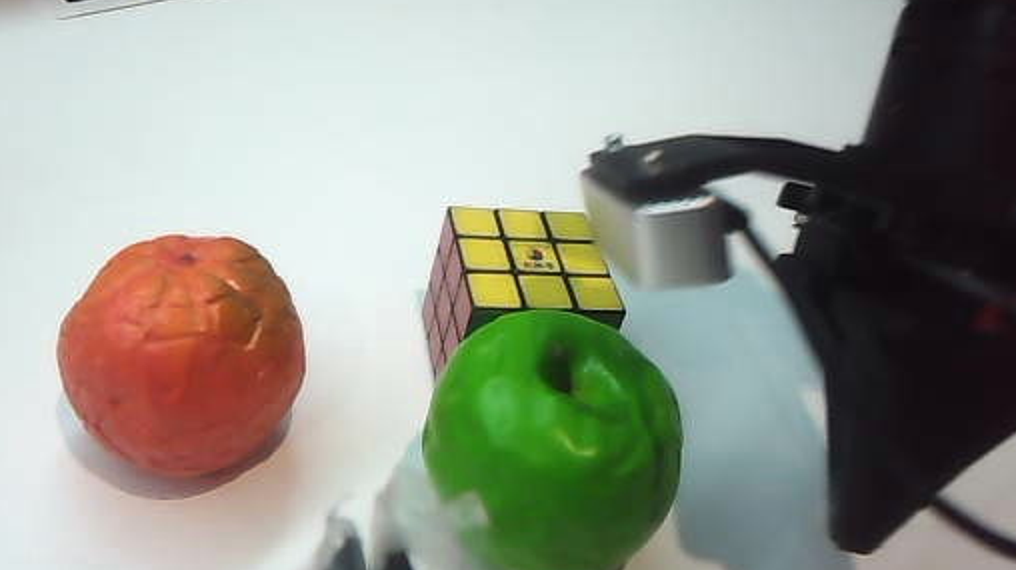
[INFO] the wrinkled orange-red fruit at x=181, y=347_width (cm): 7.2
[INFO] the cube at x=505, y=261 → the wrinkled orange-red fruit at x=181, y=347 length (cm): 12.0
[INFO] the cube at x=505, y=261 depth value (cm): 32.9
